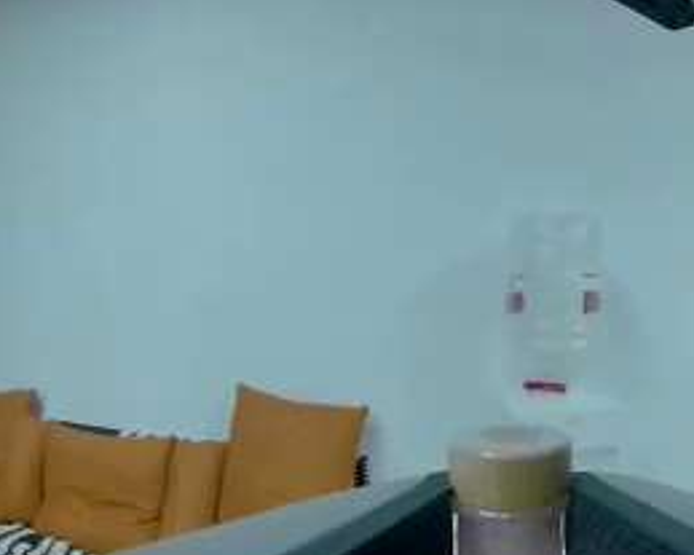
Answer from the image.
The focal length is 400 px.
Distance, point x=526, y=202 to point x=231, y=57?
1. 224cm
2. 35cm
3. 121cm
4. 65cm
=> 3. 121cm
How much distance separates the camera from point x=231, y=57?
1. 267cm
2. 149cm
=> 2. 149cm
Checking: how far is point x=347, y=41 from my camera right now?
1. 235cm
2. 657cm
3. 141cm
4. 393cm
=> 3. 141cm
